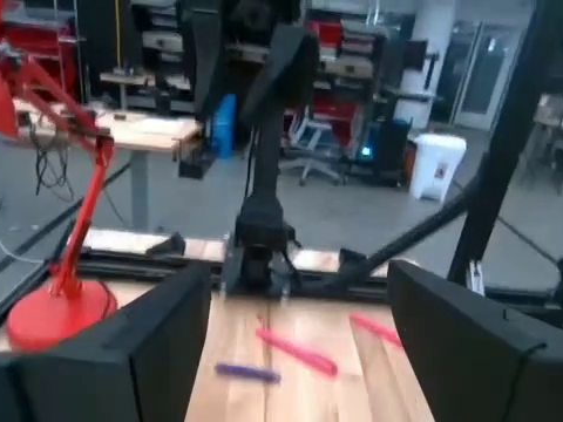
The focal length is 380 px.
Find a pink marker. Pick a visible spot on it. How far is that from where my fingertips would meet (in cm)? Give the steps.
Where the fingertips would meet: at (303, 280), depth ~ 11.0 cm
Pink marker: at (316, 361), depth ~ 54.1 cm
Forward = object depth - fingertip depth = 54.1 - 11.0 = 43.1 cm
Right of the fingertips ~ 5.8 cm
Down from the fingertips ~ 19.1 cm
Distance = sqrt(forward**2 + right**2 + down**2) = sqrt(43.1**2 + 5.8**2 + 19.1**2) = 47.5 cm
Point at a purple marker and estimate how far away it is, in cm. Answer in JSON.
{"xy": [243, 371], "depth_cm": 51.1}
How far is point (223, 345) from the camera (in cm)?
55.8
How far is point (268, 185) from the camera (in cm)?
63.1
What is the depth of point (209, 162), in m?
2.170
